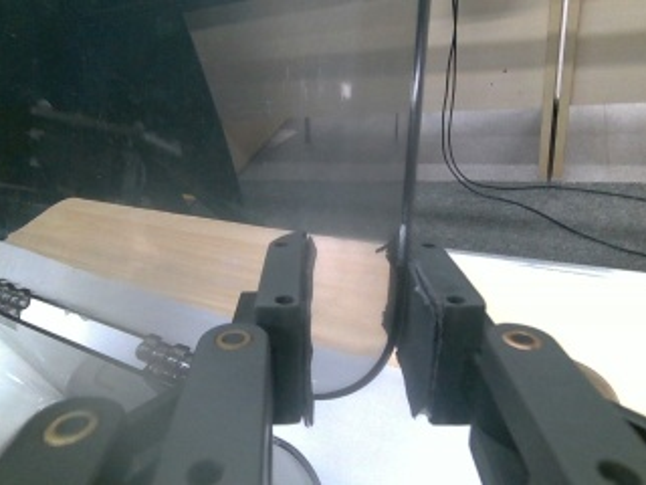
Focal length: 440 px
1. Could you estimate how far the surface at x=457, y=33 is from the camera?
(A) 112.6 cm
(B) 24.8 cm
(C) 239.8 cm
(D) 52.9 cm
(A)
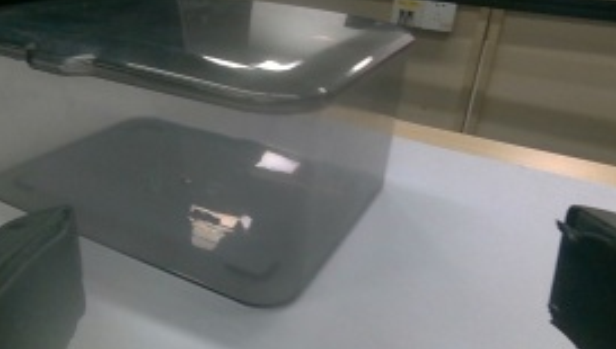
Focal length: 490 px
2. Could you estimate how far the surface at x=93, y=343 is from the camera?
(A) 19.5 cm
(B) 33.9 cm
(A)
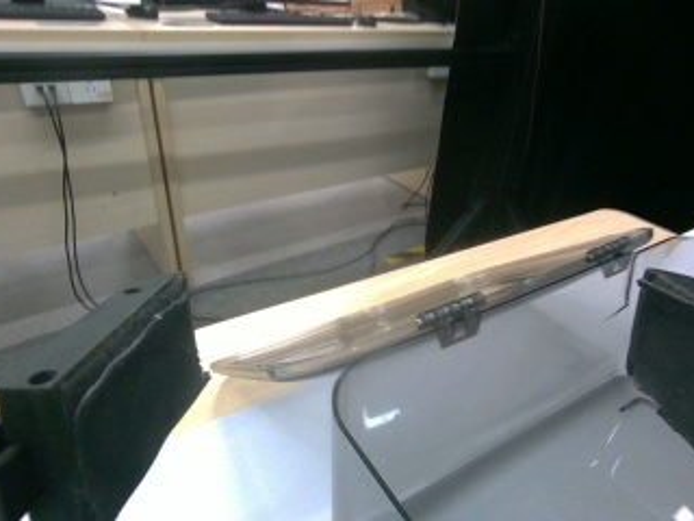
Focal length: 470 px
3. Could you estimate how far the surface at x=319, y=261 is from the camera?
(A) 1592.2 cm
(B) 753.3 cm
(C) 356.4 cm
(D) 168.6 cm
(D)
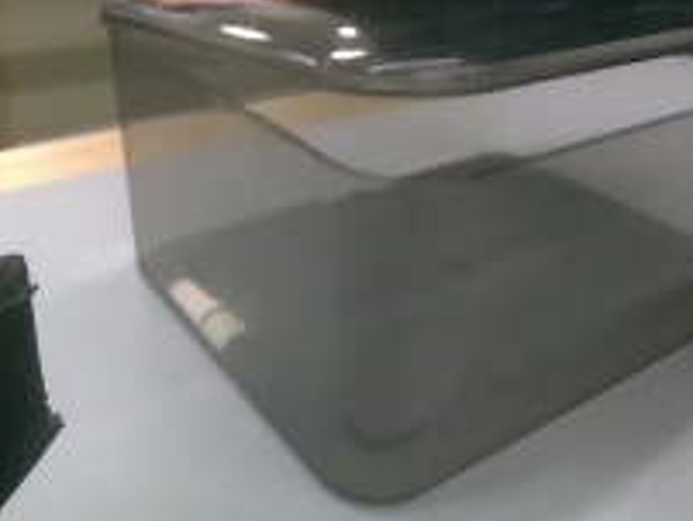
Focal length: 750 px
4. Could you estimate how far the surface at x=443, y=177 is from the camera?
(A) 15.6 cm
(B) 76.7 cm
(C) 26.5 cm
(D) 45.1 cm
(A)
